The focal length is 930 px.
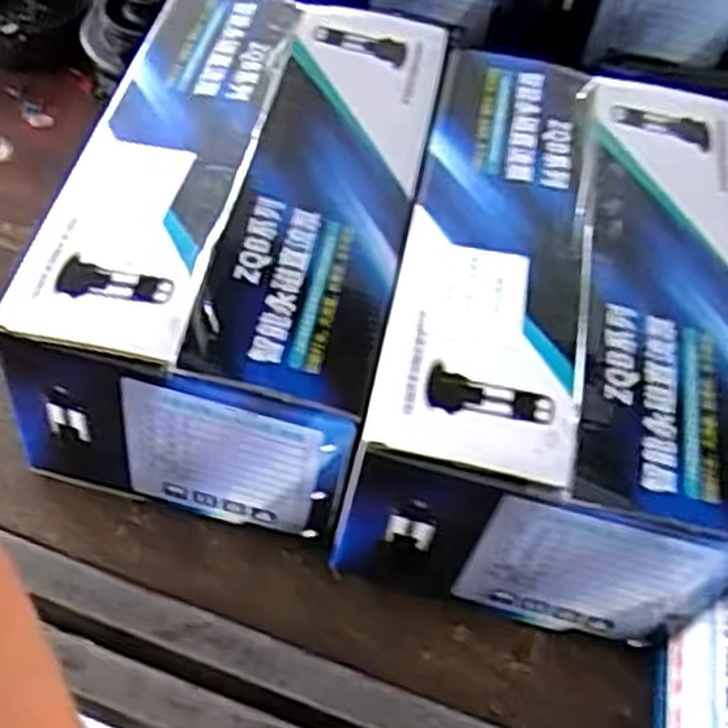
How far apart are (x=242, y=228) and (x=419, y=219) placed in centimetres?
12.6

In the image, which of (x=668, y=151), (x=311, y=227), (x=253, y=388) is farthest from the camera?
(x=668, y=151)

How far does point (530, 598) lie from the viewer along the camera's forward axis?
630mm

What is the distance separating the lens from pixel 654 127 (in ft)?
2.47

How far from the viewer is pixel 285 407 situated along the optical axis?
1.807 feet

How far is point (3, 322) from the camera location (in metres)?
0.55

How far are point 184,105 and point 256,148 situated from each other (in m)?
0.07

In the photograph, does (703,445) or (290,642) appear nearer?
(703,445)

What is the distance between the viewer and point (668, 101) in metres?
0.77

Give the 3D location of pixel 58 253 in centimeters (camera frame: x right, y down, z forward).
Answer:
(-19.7, -7.1, 58.8)

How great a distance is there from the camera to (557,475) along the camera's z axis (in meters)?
0.54

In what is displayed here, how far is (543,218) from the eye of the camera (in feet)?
2.20

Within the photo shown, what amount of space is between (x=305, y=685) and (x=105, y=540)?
0.18 metres

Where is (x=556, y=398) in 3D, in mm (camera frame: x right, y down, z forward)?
(114, 21, 571)

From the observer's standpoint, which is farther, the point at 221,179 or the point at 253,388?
the point at 221,179

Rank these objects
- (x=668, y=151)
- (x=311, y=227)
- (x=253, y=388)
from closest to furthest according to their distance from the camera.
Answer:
1. (x=253, y=388)
2. (x=311, y=227)
3. (x=668, y=151)

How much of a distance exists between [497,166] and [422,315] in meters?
0.16

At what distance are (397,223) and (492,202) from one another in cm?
7.1

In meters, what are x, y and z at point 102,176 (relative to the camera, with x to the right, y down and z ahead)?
(-0.180, -0.128, 0.631)

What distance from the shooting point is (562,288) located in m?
0.63

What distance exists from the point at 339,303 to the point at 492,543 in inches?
7.02

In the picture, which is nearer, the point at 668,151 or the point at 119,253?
the point at 119,253

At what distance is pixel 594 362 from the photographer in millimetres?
595
